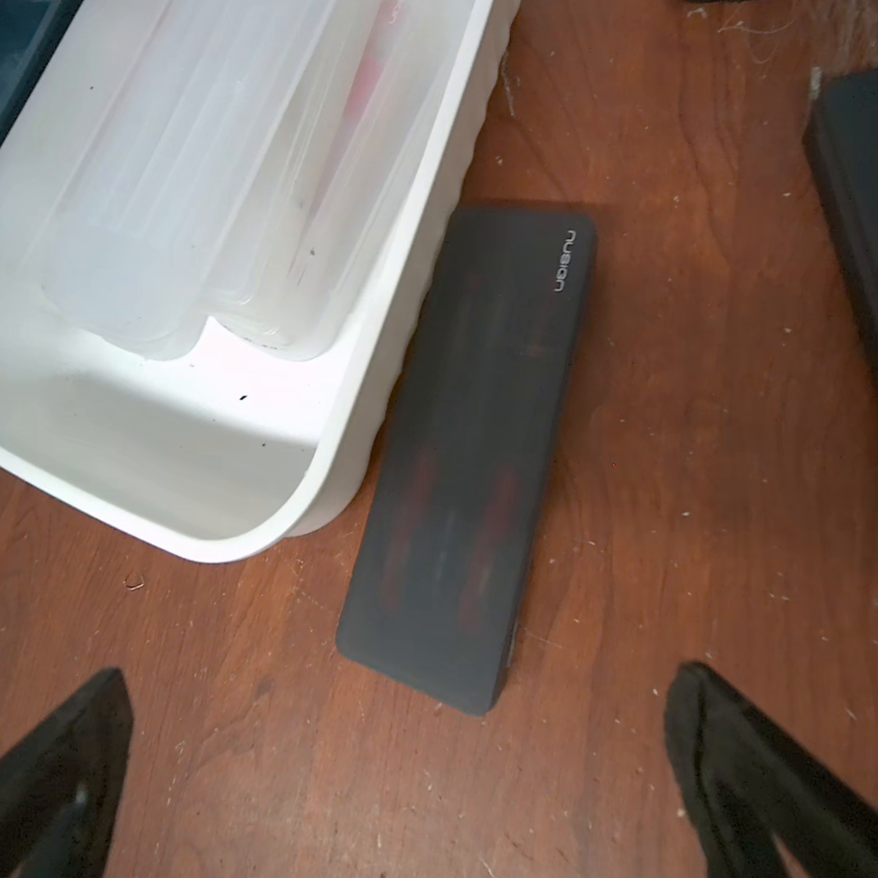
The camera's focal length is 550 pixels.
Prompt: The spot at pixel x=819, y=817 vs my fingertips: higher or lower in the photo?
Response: The spot at pixel x=819, y=817 is lower in the photo.

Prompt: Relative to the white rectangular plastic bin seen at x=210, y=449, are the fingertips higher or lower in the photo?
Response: In the photo, the fingertips appear lower than the white rectangular plastic bin seen at x=210, y=449.

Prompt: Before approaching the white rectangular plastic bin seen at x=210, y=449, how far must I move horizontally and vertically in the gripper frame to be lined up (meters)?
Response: Shift 0.106 m left and 0.073 m down.

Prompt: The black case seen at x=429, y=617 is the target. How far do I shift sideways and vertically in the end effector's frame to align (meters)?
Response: Go 0.008 m right and 0.085 m down.

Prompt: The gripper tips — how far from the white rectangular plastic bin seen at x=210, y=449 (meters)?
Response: My estimate: 0.227 m.

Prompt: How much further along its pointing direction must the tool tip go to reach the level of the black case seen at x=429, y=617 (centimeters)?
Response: Roughly 9.4 cm ahead of the tips.

